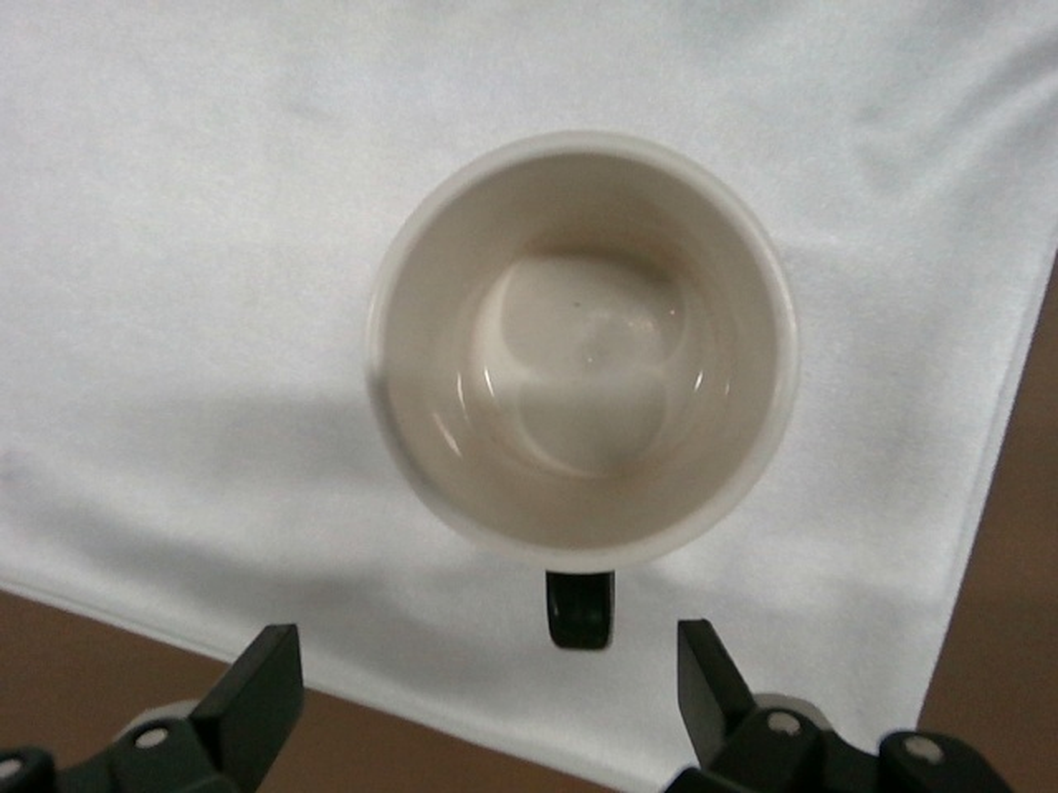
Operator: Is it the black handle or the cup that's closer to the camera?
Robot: The black handle
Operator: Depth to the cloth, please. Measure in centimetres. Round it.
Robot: 24 cm
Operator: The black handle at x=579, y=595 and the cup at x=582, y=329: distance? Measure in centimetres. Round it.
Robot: 9 cm
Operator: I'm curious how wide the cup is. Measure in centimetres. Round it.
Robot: 13 cm
